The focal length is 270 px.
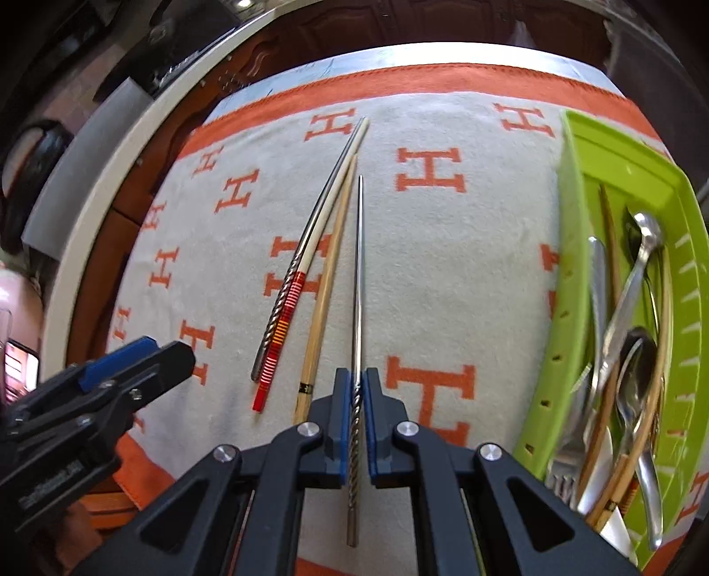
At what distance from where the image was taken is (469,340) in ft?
0.419

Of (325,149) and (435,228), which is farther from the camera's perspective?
(325,149)

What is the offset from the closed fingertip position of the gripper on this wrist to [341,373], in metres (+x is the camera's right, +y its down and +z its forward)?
(-0.007, -0.008, -0.016)

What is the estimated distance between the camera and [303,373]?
5.76 inches

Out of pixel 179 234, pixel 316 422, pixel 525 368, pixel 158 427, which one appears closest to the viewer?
pixel 316 422

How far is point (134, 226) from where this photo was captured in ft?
1.064

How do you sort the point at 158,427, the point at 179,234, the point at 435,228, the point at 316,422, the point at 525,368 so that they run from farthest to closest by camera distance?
1. the point at 179,234
2. the point at 158,427
3. the point at 435,228
4. the point at 525,368
5. the point at 316,422

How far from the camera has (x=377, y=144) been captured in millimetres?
185

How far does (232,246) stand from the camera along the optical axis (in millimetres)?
201

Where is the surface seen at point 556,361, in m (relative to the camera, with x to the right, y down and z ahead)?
(0.086, 0.024, 0.091)

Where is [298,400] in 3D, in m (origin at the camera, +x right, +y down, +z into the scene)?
(-0.032, 0.053, 0.144)

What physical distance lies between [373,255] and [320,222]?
45 millimetres

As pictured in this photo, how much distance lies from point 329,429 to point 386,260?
10.3cm

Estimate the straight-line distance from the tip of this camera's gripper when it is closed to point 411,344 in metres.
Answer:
0.033

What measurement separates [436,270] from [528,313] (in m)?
0.056

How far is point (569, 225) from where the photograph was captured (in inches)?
4.03

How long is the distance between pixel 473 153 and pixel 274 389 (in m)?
0.206

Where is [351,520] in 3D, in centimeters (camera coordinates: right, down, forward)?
(-0.2, 11.7, 11.4)

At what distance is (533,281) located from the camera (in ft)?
0.407

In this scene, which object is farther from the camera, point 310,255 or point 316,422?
point 310,255

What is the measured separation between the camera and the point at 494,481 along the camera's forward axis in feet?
0.166

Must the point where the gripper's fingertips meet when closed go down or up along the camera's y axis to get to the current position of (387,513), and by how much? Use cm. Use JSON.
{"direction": "down", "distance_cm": 7.4}

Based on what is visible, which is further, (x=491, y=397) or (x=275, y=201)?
(x=275, y=201)

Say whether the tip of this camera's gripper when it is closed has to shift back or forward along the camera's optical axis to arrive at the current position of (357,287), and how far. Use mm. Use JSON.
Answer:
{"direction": "forward", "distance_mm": 24}

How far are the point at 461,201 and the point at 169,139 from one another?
0.513 metres

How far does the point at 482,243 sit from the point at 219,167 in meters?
0.282

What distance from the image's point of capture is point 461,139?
0.163 meters
